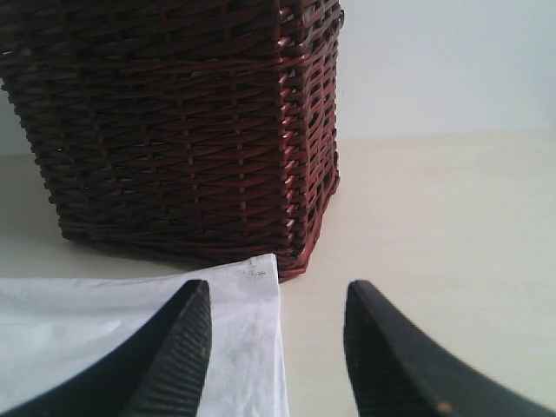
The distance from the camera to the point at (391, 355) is 8.1 centimeters.
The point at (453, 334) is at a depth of 34.5 centimeters.
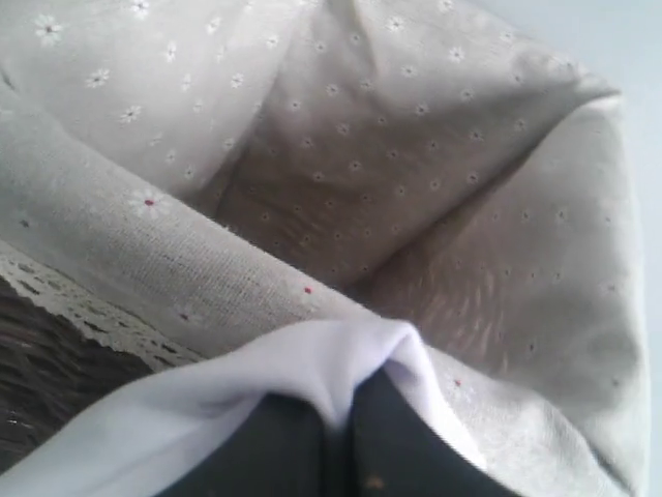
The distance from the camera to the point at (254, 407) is 8.6 centimeters.
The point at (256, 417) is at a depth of 8.1 centimeters.
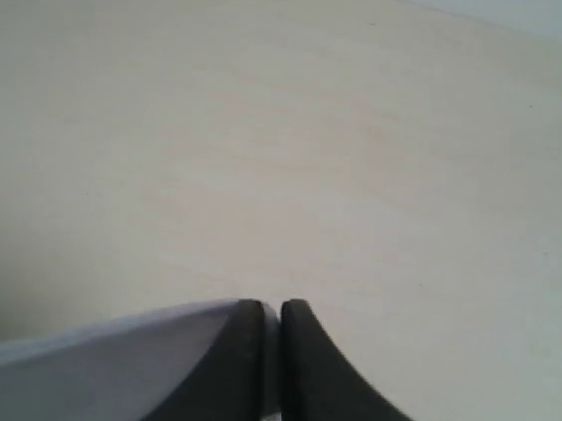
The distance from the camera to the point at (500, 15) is 31.1 centimeters.
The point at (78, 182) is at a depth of 21.3 centimeters.
